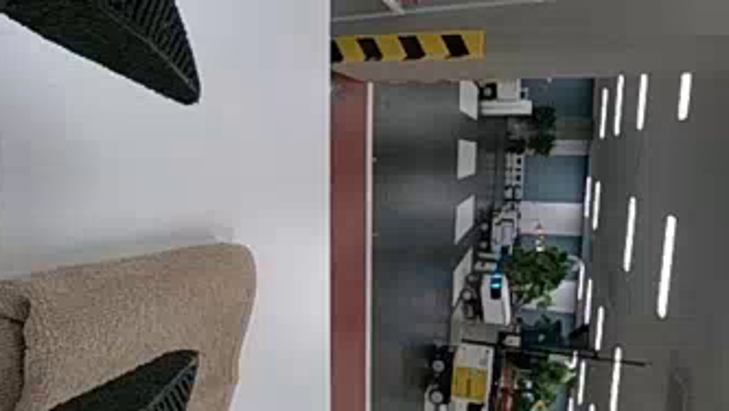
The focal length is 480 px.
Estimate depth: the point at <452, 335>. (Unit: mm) About 6459 mm
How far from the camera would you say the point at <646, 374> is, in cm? About 594.7 cm
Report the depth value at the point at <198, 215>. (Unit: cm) About 34.7 cm
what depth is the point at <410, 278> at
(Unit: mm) About 4393 mm
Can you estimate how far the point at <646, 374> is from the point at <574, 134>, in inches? About 255.3 in
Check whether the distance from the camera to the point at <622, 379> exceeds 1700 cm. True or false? False
